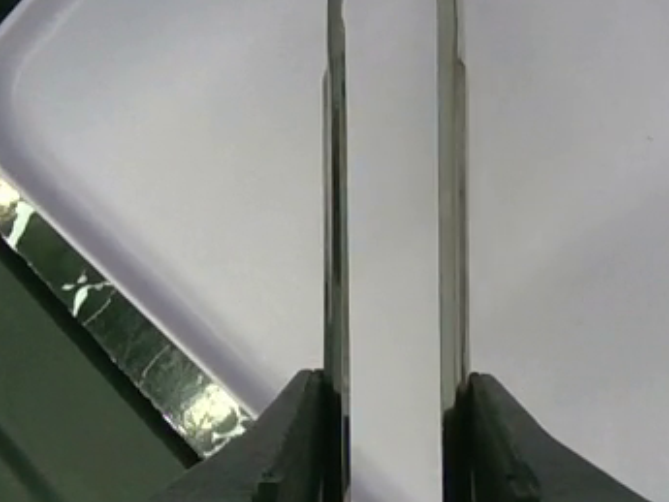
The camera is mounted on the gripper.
Question: Pick the farther one: the spot at pixel x=516, y=425 or the spot at pixel x=82, y=111.
Answer: spot at pixel x=82, y=111

Question: Less than 100 mm between the lens and the spot at pixel x=415, y=140?
Answer: no

Question: Please report the distance between the lens and the spot at pixel x=146, y=82. Answer in millimeters.
Answer: 277

Question: The spot at pixel x=8, y=363 — depth (millimeters)?
Answer: 301

Question: depth of the spot at pixel x=134, y=190
Answer in millimeters.
Answer: 285

Question: Can you tell how far the spot at pixel x=476, y=66 is from the camera (millimeters)?
Answer: 266

Question: Could you work out the distance between the spot at pixel x=8, y=363 and the spot at pixel x=146, y=82 (millimeters)?
Answer: 121

